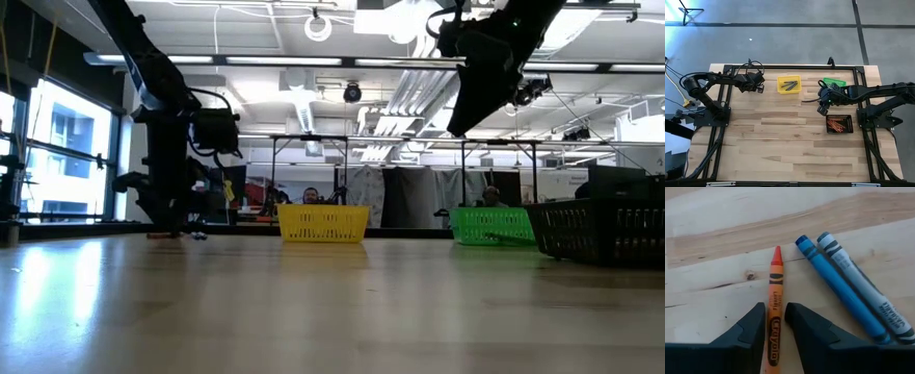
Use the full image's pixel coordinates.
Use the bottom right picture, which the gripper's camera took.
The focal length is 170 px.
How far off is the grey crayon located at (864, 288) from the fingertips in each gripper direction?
right by 0.037 m, up by 0.025 m and back by 0.023 m
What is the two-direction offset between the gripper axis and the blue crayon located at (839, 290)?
right by 0.026 m and up by 0.024 m
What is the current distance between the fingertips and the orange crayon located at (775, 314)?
about 0.023 m
